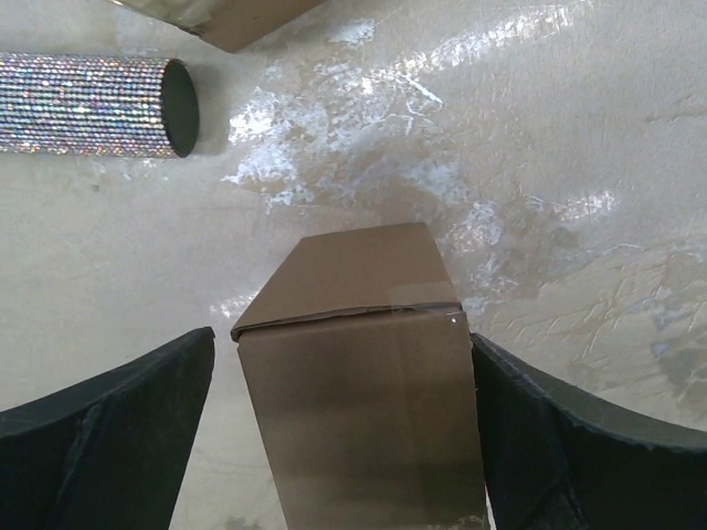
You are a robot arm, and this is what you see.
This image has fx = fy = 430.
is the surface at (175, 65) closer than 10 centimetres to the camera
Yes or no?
no
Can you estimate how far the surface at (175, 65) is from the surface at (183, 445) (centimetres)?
around 13.9 centimetres
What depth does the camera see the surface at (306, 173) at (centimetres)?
around 19.9 centimetres
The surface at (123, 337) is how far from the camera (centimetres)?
around 23.0 centimetres
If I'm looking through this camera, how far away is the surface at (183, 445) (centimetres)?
around 12.1 centimetres
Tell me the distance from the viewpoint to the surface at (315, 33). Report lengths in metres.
around 0.181 metres
